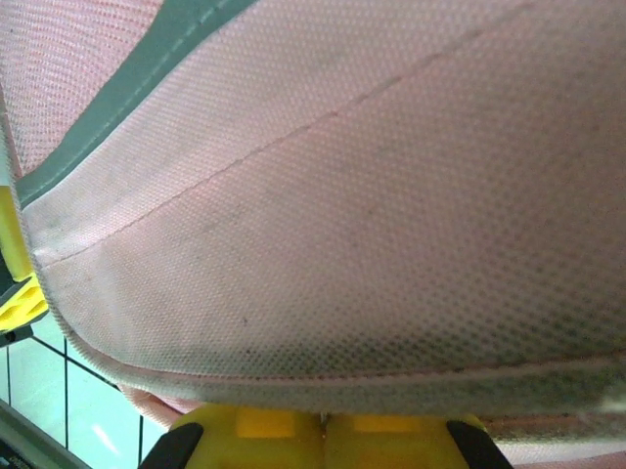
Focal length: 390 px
Q: In this picture, how far from the camera is the spot at (109, 395) (centimeters)? Number only.
A: 32
Q: Pick the farther one: the spot at (229, 338) or the spot at (136, 439).
A: spot at (136, 439)
Q: Estimate the real-world distance between the spot at (82, 228) and the spot at (109, 395). In centimeters, please. Number only.
A: 28
Q: What's the camera's distance to the spot at (363, 422) (centimeters)? Number only.
A: 6
Q: Report the depth value at the spot at (82, 228). In centimeters, please. Number only.
A: 10
